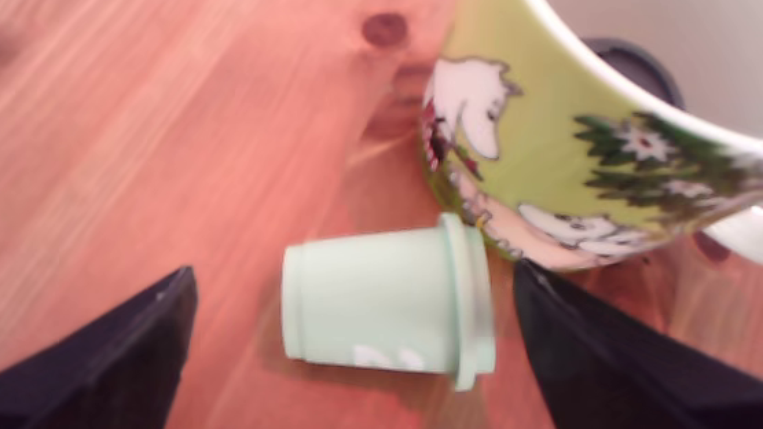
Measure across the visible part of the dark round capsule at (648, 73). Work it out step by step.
Real span ~ 2.1 cm
Edge pixels: (602, 38), (682, 99)
Span in the image = sqrt((682 - 602)**2 + (99 - 38)**2) = 101 px
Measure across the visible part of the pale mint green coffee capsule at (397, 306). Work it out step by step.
Real span ~ 4.3 cm
Edge pixels: (281, 315), (491, 299)
Span in the image = sqrt((491 - 281)**2 + (315 - 299)**2) = 211 px
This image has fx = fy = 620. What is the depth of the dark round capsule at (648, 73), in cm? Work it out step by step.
Distance from the camera = focal length * real span / span in the image = 620 * 2.1 / 101 = 12.9 cm
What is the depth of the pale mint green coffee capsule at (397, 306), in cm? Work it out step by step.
Distance from the camera = focal length * real span / span in the image = 620 * 4.3 / 211 = 12.6 cm
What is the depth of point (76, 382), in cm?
8.3
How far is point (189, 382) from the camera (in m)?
0.138
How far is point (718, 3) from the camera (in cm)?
14.2
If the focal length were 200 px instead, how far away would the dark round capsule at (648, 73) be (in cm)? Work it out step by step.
Distance from the camera = focal length * real span / span in the image = 200 * 2.1 / 101 = 4.2 cm
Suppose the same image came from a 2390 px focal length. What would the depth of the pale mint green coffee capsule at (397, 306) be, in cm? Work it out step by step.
Distance from the camera = focal length * real span / span in the image = 2390 * 4.3 / 211 = 48.7 cm
